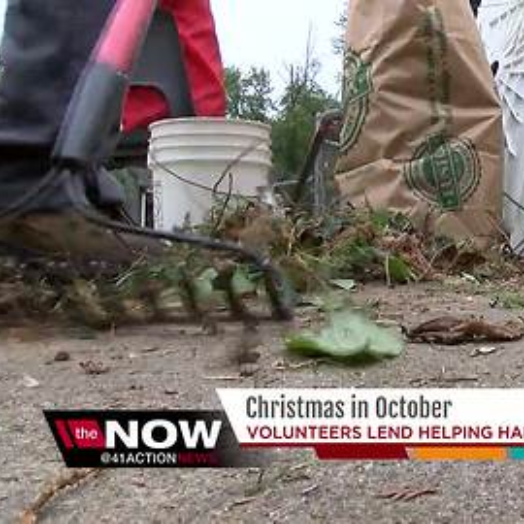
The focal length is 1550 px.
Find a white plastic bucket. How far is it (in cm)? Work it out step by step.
Pixel: (204, 165)
Opposite edges: (154, 189), (268, 138)
Size in pixels = sqrt((268 - 154)**2 + (189 - 138)**2) = 125 px
Real size ~ 32.0 cm
Depth = focal length * real size / size in pixels = 1550 * 32.0 / 125 = 396.8 cm
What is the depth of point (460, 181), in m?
4.402
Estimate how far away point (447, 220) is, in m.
4.354
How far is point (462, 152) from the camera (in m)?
4.425
